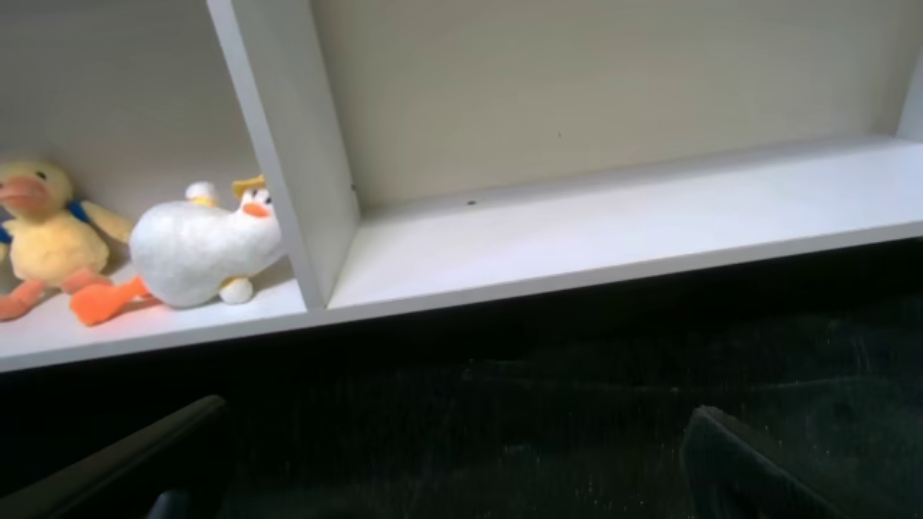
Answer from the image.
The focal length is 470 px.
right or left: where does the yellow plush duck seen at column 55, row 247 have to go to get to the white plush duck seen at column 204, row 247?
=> right
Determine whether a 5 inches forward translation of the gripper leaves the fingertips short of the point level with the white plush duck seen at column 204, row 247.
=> yes
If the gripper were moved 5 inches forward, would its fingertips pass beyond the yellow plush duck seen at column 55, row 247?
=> no
